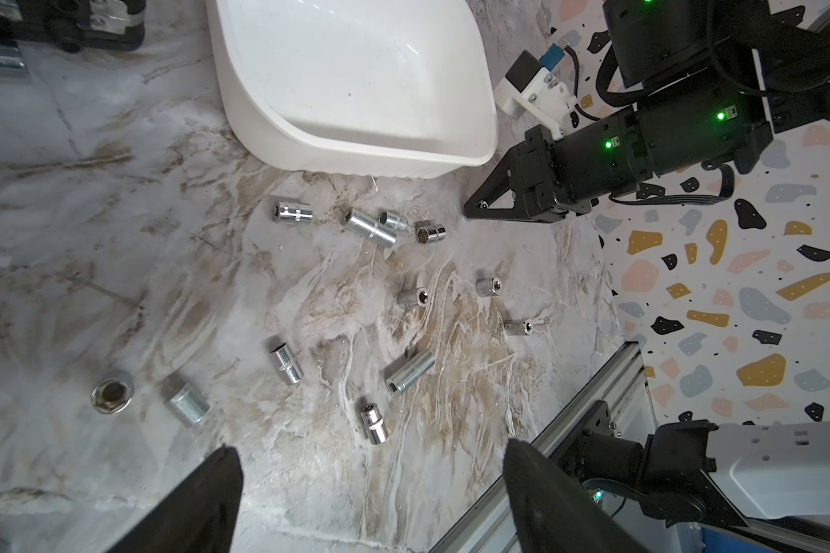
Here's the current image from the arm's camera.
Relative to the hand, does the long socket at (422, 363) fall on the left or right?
right

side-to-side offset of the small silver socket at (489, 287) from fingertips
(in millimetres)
125 mm to the right

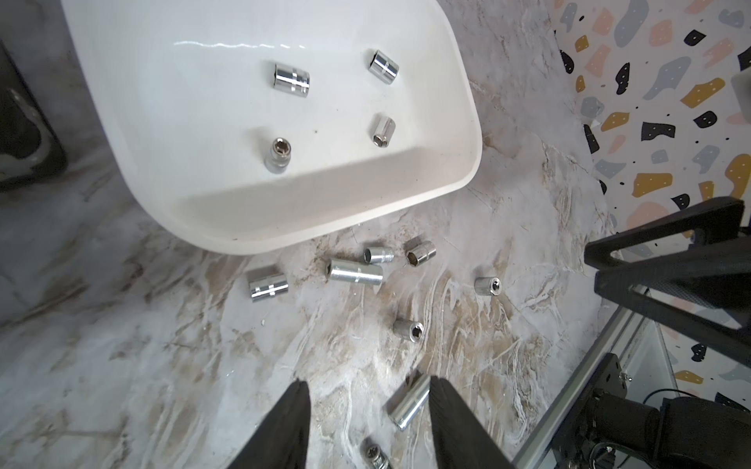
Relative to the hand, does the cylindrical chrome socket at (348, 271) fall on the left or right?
left

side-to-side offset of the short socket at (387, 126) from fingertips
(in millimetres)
15 mm to the right

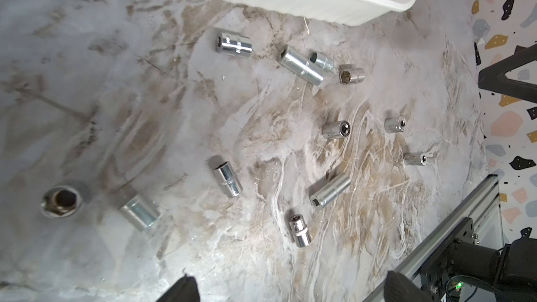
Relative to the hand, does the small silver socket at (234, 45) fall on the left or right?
left

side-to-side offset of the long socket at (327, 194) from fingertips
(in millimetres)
35 mm to the right

